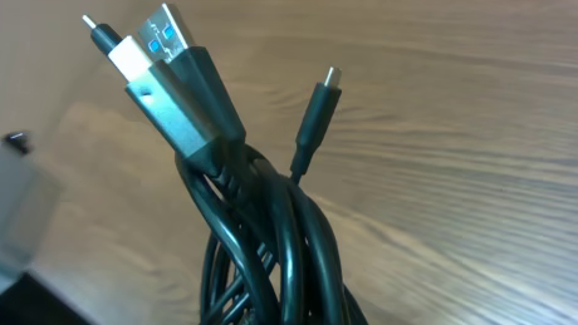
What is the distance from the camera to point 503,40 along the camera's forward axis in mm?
436

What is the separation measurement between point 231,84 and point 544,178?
42.8cm

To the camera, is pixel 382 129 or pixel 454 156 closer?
pixel 454 156

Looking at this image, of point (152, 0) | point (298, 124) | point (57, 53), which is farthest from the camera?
point (152, 0)

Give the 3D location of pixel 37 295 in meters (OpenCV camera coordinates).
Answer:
(-0.098, 0.052, 0.156)

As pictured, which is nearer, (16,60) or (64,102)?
(16,60)

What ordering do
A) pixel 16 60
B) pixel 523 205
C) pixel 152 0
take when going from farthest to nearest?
pixel 152 0, pixel 16 60, pixel 523 205

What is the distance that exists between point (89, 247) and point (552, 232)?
22.75 inches

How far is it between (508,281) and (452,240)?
0.184ft

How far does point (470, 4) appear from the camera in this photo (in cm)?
48.0

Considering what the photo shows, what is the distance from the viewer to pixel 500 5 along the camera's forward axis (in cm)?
46.0

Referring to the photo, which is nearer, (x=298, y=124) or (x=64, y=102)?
(x=298, y=124)

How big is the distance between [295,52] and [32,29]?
50.8 cm

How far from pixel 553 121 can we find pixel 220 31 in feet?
1.704

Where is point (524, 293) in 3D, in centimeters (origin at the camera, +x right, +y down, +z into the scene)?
(18.9, 10.5, 31.6)

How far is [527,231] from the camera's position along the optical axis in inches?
13.24

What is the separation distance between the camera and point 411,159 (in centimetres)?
42.0

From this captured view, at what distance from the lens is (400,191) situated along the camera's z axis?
0.408 m

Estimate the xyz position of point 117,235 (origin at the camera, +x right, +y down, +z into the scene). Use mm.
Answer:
(-243, 104, 579)

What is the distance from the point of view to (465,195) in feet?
1.232

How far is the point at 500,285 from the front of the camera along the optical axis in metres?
0.326

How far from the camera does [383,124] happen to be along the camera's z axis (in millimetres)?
457

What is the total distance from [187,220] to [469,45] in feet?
1.297
